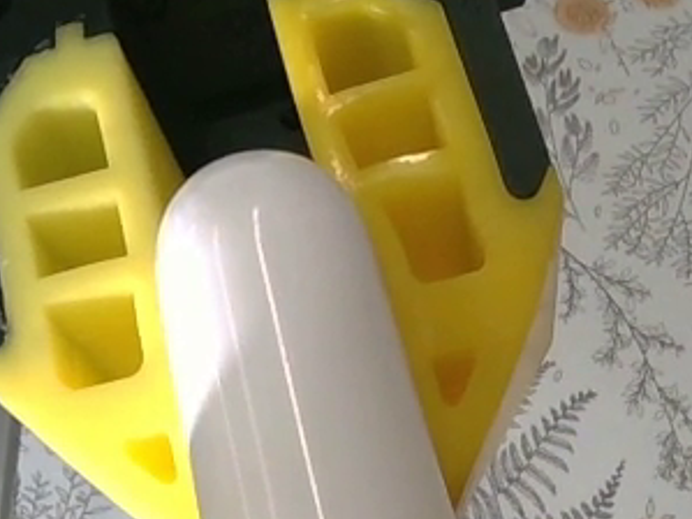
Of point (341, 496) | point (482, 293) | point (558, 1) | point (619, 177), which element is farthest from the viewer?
point (558, 1)

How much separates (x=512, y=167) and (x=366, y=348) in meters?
0.031

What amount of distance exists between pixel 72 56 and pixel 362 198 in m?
0.039

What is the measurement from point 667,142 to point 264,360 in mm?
370

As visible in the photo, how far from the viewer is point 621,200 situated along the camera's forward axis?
15.64 inches

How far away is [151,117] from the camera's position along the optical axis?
0.110 metres

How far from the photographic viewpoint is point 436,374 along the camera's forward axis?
0.317ft

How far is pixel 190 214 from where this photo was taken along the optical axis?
0.086 meters

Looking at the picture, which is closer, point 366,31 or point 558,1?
point 366,31

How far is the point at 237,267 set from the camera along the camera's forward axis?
0.269 feet

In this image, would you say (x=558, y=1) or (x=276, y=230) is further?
(x=558, y=1)

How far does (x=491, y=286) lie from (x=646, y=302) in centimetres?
29.4

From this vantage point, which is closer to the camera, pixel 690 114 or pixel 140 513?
pixel 140 513

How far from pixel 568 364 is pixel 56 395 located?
0.291 meters

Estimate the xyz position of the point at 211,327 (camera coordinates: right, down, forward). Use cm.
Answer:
(-1.2, 0.6, 8.2)

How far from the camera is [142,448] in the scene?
9.7 centimetres

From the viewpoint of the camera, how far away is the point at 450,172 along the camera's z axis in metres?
0.101

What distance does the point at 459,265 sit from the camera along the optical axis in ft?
0.341

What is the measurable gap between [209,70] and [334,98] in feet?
0.103

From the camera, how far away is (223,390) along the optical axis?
0.080 metres

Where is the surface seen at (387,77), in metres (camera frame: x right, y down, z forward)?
(0.005, -0.021, 0.105)

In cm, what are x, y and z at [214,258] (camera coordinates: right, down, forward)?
(-1.2, 0.0, 8.3)

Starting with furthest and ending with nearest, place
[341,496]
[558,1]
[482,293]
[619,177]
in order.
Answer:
[558,1] > [619,177] > [482,293] > [341,496]
